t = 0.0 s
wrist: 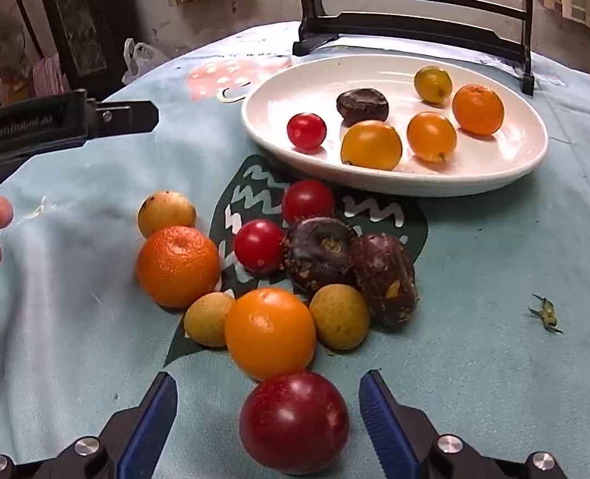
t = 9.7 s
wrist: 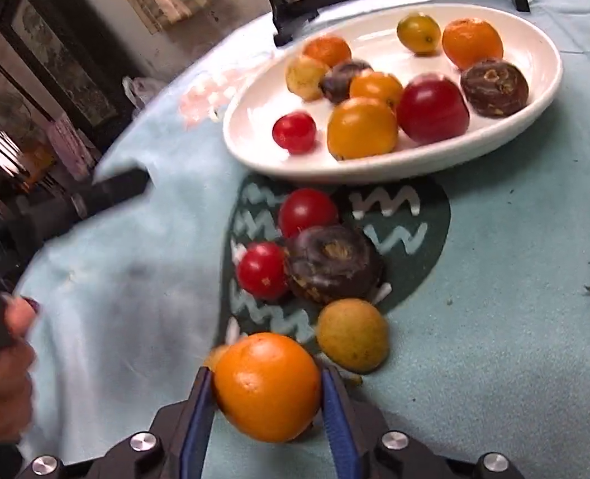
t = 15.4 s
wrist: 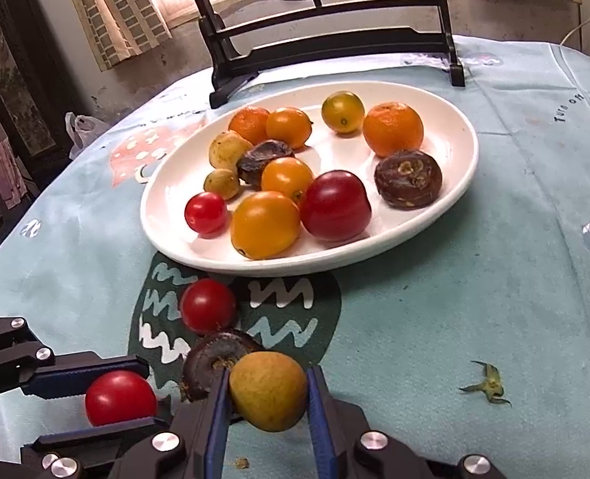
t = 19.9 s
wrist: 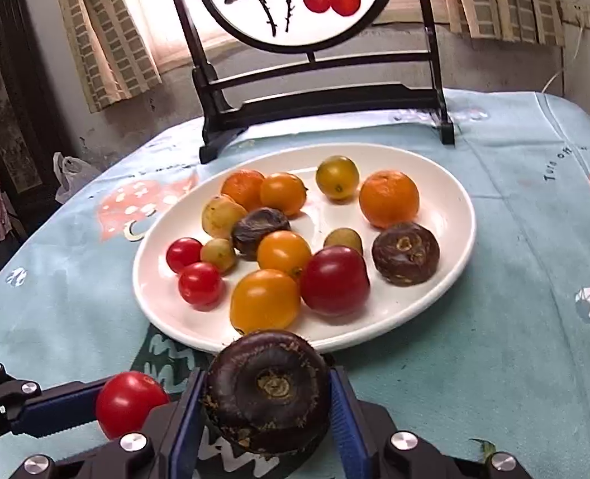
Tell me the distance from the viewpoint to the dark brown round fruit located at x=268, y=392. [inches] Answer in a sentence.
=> The camera is 3.9 inches from the dark brown round fruit located at x=268, y=392.
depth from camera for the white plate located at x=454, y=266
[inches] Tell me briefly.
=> It's roughly 6.7 inches from the lens.
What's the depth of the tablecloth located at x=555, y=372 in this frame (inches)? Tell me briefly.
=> Looks like 5.2 inches.
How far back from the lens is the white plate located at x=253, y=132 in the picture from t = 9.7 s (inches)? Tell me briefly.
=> Its depth is about 10.2 inches.
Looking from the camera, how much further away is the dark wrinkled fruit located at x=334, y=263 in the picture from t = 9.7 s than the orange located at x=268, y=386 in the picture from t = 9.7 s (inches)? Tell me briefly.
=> Around 1.7 inches deeper.
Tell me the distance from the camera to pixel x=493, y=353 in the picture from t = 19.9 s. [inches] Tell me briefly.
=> Roughly 6.2 inches from the viewpoint.
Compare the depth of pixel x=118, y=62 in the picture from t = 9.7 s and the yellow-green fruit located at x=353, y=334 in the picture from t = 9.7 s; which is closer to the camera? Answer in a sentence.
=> It's the yellow-green fruit located at x=353, y=334 in the picture from t = 9.7 s.
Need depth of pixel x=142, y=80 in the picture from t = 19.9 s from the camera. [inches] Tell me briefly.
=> I'd say 42.0 inches.
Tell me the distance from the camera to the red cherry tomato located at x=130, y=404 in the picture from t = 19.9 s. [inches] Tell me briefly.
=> Estimated at 4.0 inches.
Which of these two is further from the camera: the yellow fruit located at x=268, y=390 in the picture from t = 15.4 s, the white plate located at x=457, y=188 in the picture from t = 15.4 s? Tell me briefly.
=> I think the white plate.
